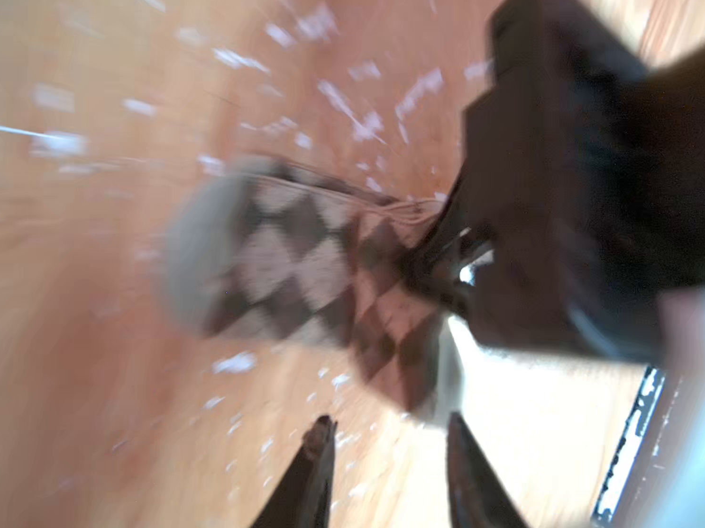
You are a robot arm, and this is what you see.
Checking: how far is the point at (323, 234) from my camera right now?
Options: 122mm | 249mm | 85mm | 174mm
174mm
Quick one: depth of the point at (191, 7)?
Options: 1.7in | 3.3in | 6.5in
6.5in
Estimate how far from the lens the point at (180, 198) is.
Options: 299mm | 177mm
177mm
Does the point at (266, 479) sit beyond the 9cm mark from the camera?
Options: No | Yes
Yes
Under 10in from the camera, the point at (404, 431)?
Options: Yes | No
Yes
